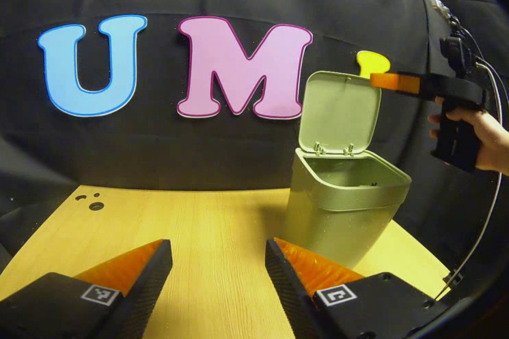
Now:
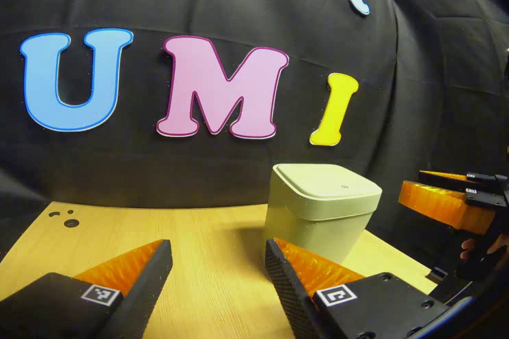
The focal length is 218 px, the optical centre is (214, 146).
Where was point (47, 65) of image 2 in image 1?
[65, 55]
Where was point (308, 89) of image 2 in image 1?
[335, 66]
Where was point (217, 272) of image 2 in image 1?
[234, 258]
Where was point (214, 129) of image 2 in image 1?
[236, 110]
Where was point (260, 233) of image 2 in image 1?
[282, 220]
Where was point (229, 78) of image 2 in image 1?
[249, 56]
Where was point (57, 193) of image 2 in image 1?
[83, 177]
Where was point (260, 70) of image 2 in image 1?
[282, 48]
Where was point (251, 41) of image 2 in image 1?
[270, 19]
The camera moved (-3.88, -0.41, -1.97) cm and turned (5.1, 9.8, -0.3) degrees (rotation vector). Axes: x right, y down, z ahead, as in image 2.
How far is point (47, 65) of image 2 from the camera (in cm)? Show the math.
Match in image 1: (65, 55)
Lens distortion: too large to triangulate
Estimated depth ≈ 41.4 cm
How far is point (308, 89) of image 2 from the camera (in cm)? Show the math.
Match in image 1: (335, 66)
Lens distortion: too large to triangulate
Estimated depth ≈ 64.5 cm
